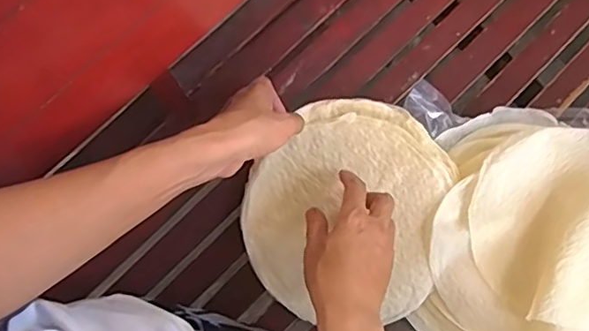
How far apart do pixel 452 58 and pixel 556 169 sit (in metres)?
0.157

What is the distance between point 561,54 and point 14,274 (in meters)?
0.530

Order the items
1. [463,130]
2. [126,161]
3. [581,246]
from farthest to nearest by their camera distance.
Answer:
[463,130], [581,246], [126,161]

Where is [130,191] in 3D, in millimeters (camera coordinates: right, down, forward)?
(-113, 18, 420)

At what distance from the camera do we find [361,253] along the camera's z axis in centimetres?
45.1

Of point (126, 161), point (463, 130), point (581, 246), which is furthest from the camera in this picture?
point (463, 130)

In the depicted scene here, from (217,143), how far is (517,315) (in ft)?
0.977

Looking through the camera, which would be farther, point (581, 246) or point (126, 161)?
point (581, 246)

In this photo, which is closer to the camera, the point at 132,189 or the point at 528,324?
the point at 132,189

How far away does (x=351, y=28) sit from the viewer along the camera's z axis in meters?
0.610

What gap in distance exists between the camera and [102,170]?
0.415 m

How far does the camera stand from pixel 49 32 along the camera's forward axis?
36.7 cm

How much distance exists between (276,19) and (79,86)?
0.832 feet

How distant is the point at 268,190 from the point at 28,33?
267 millimetres

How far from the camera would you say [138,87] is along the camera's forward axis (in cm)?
46.1

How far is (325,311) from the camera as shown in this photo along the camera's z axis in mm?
420

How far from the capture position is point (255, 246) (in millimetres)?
563

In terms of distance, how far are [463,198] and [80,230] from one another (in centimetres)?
32.8

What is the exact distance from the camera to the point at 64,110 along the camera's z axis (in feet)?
1.380

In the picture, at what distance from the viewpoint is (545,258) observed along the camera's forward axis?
50.5 centimetres

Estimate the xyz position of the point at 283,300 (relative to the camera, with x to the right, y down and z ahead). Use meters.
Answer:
(-0.008, 0.127, 0.556)

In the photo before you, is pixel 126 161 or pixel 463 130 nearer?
pixel 126 161

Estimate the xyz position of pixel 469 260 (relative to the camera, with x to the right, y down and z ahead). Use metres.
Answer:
(0.161, 0.087, 0.528)
